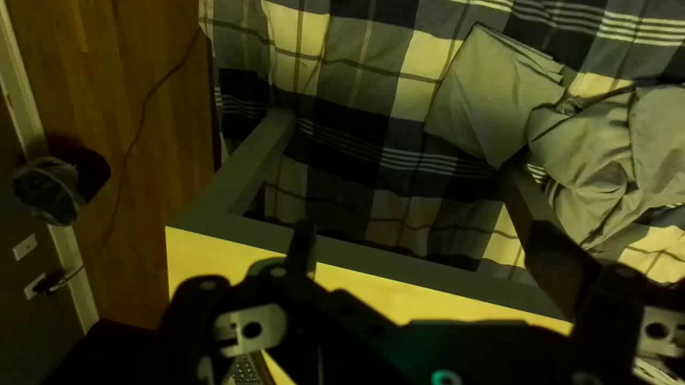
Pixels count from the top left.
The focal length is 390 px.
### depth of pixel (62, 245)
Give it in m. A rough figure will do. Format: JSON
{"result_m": 1.93}

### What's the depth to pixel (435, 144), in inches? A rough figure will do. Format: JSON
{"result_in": 29}

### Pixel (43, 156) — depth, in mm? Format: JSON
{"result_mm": 1638}

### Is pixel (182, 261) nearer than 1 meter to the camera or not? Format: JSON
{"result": true}

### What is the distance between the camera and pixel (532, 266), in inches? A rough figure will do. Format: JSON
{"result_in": 6}

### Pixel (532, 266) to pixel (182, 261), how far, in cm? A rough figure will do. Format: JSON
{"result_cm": 41}

